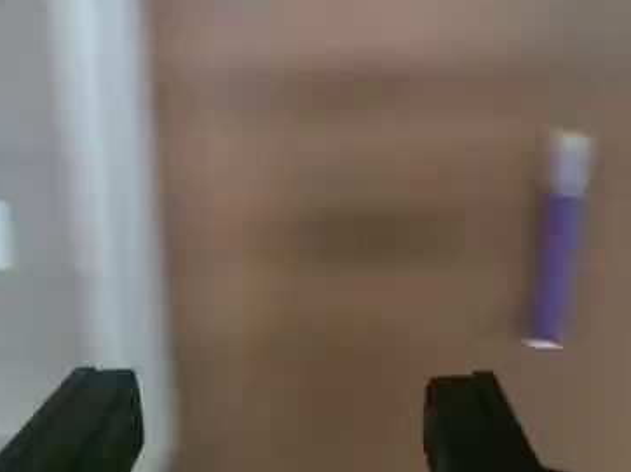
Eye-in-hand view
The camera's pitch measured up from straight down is 21 deg.
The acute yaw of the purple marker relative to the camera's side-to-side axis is 88 deg.
